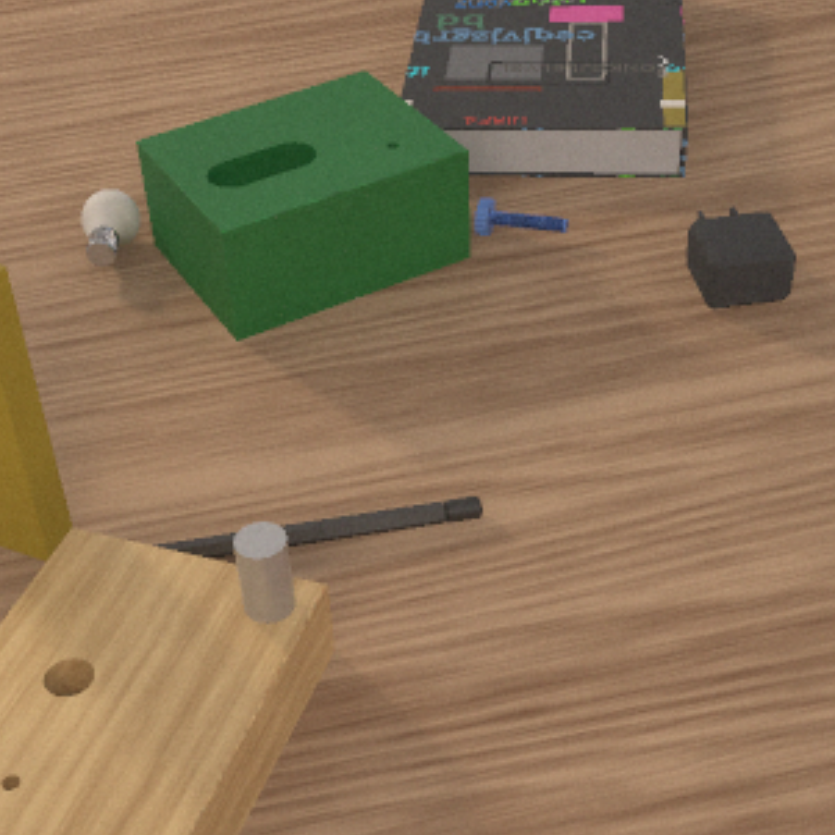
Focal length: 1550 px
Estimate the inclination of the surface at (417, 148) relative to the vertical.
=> 89°
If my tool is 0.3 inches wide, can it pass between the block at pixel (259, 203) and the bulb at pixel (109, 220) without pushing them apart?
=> No
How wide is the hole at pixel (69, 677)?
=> 0.5 inches
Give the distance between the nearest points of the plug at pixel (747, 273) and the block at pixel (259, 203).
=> 3.2 inches
